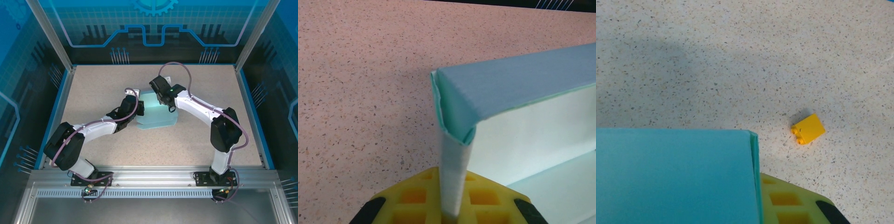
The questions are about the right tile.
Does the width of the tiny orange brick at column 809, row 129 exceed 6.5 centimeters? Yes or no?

no

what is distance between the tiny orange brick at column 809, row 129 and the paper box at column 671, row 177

23.2 centimeters

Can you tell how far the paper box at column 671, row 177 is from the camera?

5.4 centimeters

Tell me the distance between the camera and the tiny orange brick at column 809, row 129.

25.7 centimeters

